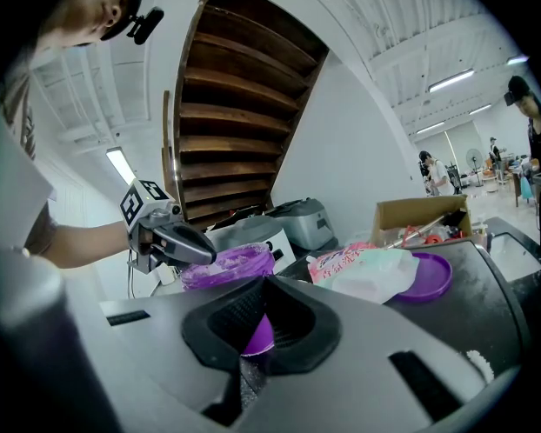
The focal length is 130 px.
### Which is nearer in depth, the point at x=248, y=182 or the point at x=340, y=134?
point at x=340, y=134

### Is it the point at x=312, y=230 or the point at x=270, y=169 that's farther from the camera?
point at x=270, y=169

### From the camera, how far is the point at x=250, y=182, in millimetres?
1736

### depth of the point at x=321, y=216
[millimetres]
1139

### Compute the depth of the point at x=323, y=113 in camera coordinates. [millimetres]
1054

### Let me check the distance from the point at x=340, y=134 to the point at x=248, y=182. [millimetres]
1223

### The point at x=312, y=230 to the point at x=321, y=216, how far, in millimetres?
182

